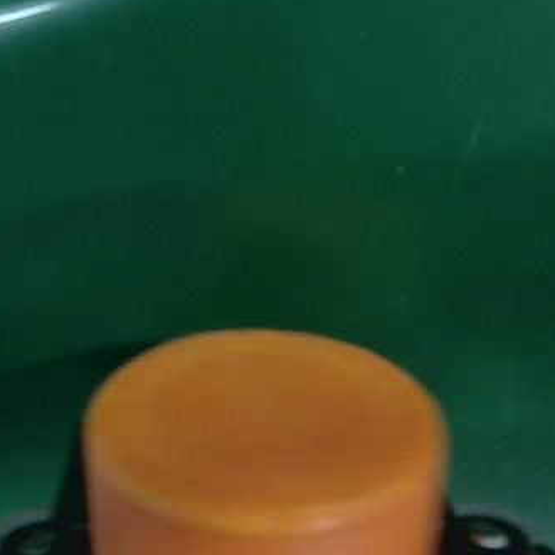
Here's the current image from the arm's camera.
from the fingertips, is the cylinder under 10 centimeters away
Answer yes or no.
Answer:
Yes
